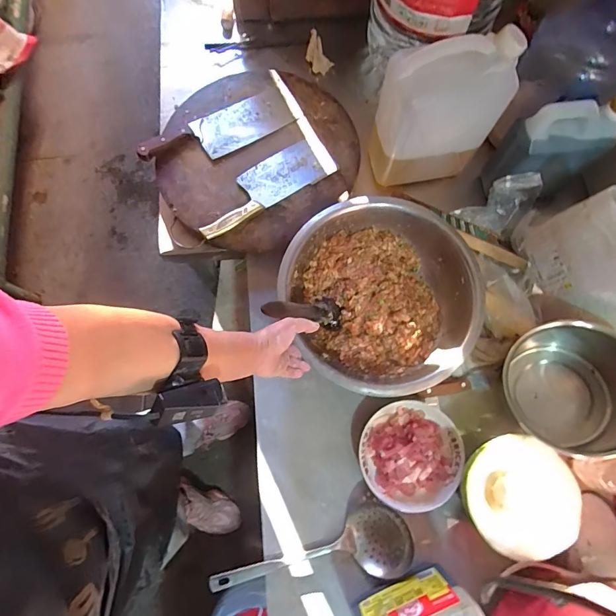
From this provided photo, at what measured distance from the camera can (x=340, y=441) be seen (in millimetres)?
706

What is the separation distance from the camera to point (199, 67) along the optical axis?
3.017 ft

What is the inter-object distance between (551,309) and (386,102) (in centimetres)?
45.2

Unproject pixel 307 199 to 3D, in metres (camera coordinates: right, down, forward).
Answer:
(-0.001, -0.210, 0.762)

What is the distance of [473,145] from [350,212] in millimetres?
262

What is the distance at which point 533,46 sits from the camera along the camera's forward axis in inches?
28.46

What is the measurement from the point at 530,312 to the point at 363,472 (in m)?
0.400

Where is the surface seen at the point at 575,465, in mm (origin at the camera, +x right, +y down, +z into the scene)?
(463, 273, 680)

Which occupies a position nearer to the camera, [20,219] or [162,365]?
[162,365]

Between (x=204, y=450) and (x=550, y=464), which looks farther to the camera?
(x=204, y=450)

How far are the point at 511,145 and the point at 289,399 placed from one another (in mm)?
618

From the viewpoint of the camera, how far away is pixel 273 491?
0.688m

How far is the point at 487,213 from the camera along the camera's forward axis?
794 mm

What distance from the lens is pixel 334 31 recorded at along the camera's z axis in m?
0.941

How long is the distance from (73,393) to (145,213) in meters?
1.204

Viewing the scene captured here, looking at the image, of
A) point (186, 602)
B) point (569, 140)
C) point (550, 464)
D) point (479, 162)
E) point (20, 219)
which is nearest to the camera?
point (550, 464)

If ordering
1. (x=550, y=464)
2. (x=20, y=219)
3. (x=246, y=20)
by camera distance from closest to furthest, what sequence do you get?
(x=550, y=464) < (x=246, y=20) < (x=20, y=219)

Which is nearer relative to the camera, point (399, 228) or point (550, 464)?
point (550, 464)

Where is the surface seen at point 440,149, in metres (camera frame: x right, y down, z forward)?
(0.242, -0.291, 0.718)

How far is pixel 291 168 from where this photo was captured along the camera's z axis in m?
0.772

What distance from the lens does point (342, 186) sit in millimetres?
769

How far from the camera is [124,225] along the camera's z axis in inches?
53.82

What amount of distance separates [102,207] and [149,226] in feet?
0.732
